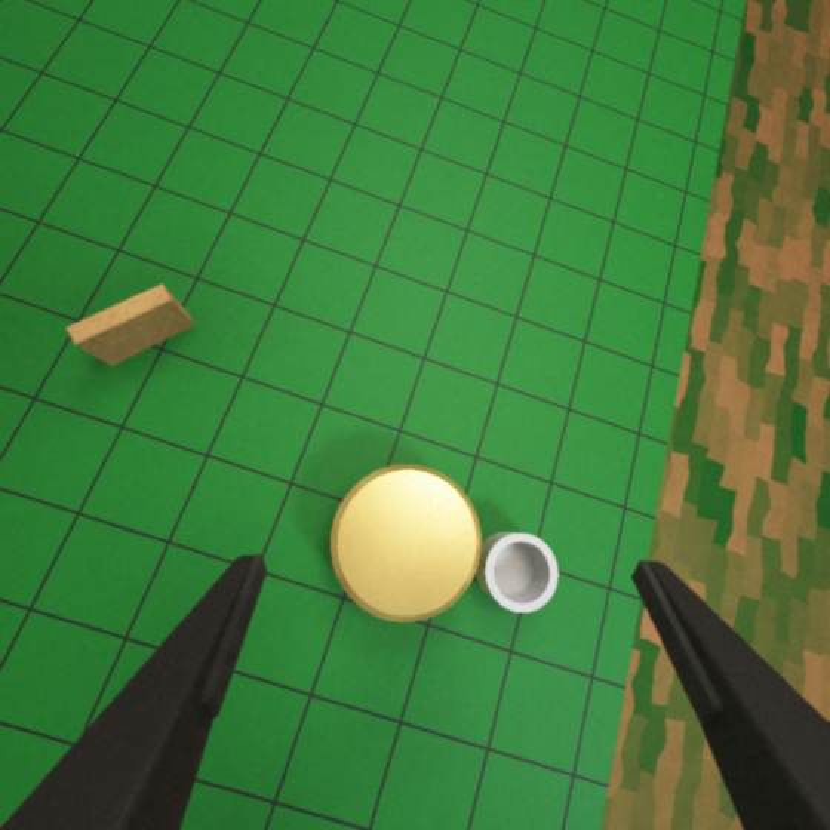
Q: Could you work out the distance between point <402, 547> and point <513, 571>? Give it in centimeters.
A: around 8.2 cm
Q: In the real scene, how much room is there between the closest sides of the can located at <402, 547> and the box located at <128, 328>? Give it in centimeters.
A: around 15.0 cm
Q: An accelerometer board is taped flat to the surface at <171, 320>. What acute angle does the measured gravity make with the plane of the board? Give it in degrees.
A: around 0°
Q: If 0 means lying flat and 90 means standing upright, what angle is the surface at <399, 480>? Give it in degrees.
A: around 0°
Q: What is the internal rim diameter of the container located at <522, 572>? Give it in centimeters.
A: around 3.4 cm
